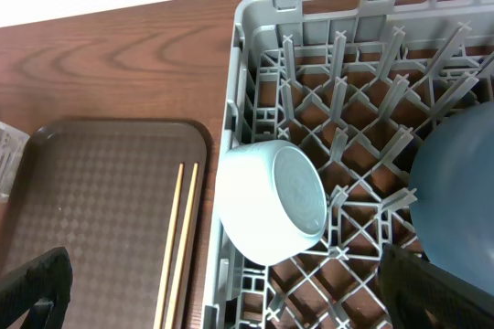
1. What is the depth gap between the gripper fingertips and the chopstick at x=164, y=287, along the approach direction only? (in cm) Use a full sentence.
The forward distance from the fingertips along the gripper's pointing direction to the chopstick at x=164, y=287 is 18.9 centimeters.
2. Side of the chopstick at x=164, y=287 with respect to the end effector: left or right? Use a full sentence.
To grasp the chopstick at x=164, y=287, the jaws have to slide left.
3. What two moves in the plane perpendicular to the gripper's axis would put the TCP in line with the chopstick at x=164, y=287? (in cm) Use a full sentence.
The in-plane displacement from the gripper axis to the chopstick at x=164, y=287 amounts to 7.8 centimeters left and 21.3 centimeters down.
